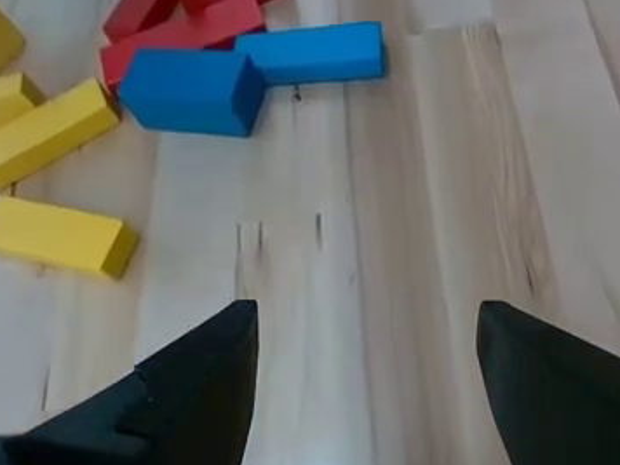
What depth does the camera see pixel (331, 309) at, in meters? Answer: 0.233
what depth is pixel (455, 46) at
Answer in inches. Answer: 11.0
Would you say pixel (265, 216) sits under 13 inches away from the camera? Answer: Yes
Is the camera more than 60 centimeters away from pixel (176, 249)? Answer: No
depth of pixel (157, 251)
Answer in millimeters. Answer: 262
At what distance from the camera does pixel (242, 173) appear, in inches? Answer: 10.7
